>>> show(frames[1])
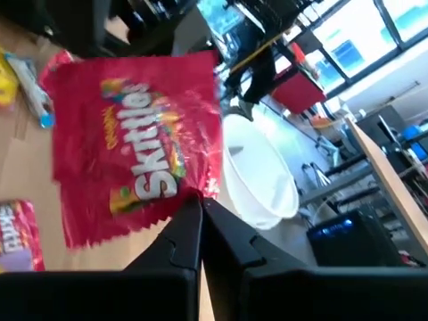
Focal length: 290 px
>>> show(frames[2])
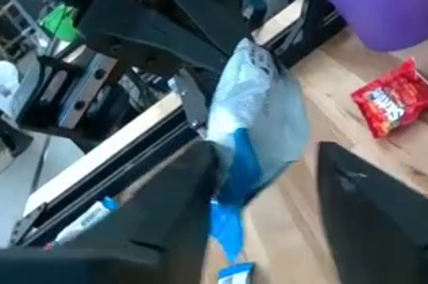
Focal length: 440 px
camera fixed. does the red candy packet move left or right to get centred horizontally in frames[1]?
right
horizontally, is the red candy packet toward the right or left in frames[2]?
right
